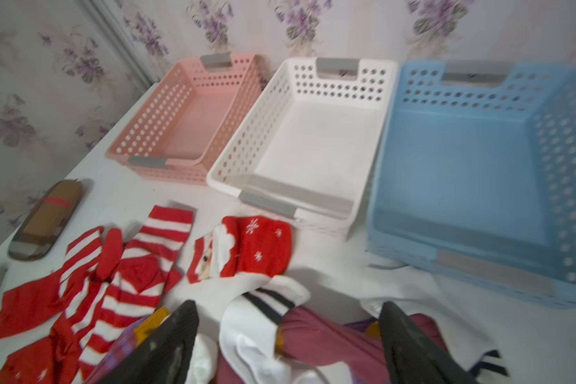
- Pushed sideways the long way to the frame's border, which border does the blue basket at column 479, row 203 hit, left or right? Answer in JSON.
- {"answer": "left"}
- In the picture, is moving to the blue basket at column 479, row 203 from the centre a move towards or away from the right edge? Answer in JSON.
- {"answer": "towards"}
